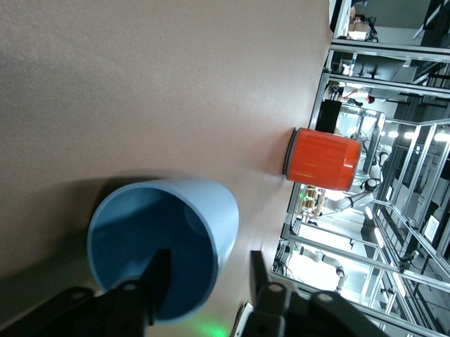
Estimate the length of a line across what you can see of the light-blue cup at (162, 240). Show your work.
Actual span ≈ 7.5 cm
Edges: (97, 209), (221, 269)
Span in the image = sqrt((221 - 97)^2 + (269 - 209)^2) = 138 px
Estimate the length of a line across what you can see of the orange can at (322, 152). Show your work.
Actual span ≈ 17.1 cm
Edges: (315, 186), (327, 133)
Span in the image = sqrt((327 - 315)^2 + (186 - 133)^2) = 54 px
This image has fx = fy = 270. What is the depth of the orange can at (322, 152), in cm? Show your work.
Distance = focal length * actual span / span in the image = 270 * 17.1 / 54 = 85.5 cm
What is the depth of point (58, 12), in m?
0.109
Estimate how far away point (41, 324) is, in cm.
9.1
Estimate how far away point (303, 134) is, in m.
0.870
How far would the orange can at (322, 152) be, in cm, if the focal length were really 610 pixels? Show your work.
Distance = focal length * actual span / span in the image = 610 * 17.1 / 54 = 193.2 cm
